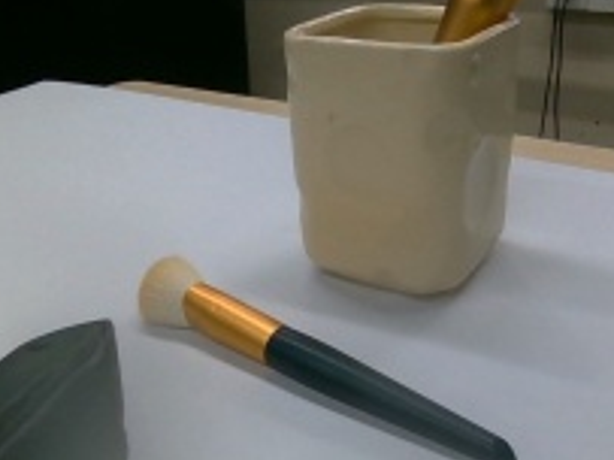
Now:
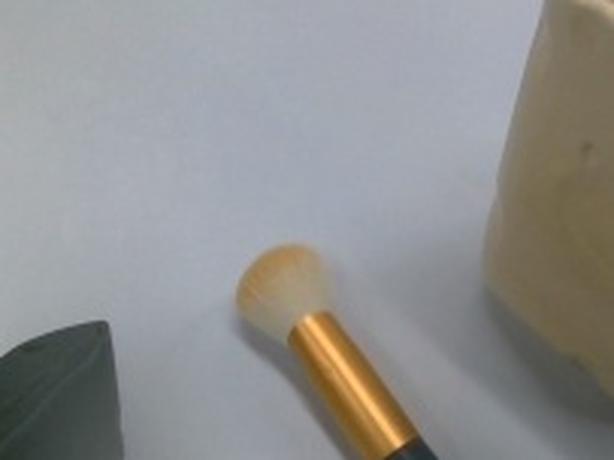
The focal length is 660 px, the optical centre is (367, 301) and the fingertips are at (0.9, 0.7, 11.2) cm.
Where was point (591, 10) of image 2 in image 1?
[305, 41]
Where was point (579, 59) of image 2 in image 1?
[309, 68]
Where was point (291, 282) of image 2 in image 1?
[175, 272]
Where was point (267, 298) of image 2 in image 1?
[160, 291]
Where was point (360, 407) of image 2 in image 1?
[239, 320]
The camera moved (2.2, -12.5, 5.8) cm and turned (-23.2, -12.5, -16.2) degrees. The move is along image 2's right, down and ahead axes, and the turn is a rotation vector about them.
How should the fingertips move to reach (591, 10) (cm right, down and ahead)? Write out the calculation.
Match in image 1: (305, 41)
Lens distortion: small
Corrected for the turn = (305, 41) rotated by (23.2, 12.5, 16.2) degrees = (601, -345)
Shift in y = -345 − 10 = -355 px
Pixels from centre = -345 − 301 = -646 px
Depth = (focal length × move down − pixels from centre × move ahead) ÷ shift = (660 × (-12.5) − (-646) × 5.8) ÷ (-355) = (-8250 − (-3746.8)) ÷ (-355) = -4503.2 ÷ (-355) = 12.7 cm
Right of the camera = (x − centre x) × depth ÷ focal length = (591 − 367) × 12.7 ÷ 660 = 4.3 cm
Down from the camera = (y − centre y) × depth ÷ focal length = (10 − 301) × 12.7 ÷ 660 = -5.6 cm
From the fingertips = (right, down, depth) − fingertips = (4.3, -5.6, 12.7) − (0.9, 0.7, 11.2) = (3.4, -6.3, 1.5) cm
Between the fingers? no
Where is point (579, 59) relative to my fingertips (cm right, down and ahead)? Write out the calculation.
Match in image 1: (309, 68)
Lens distortion: small
Corrected for the turn = (309, 68) rotated by (23.2, 12.5, 16.2) degrees = (593, -299)
Shift in y = -299 − 59 = -358 px
Pixels from centre = -299 − 301 = -600 px
Depth = (focal length × move down − pixels from centre × move ahead) ÷ shift = (660 × (-12.5) − (-600) × 5.8) ÷ (-358) = (-8250 − (-3480)) ÷ (-358) = -4770 ÷ (-358) = 13.3 cm
Right of the camera = (x − centre x) × depth ÷ focal length = (579 − 367) × 13.3 ÷ 660 = 4.3 cm
Down from the camera = (y − centre y) × depth ÷ focal length = (59 − 301) × 13.3 ÷ 660 = -4.9 cm
From the fingertips = (right, down, depth) − fingertips = (4.3, -4.9, 13.3) − (0.9, 0.7, 11.2) = (3.4, -5.6, 2.1) cm
Between the fingers? no
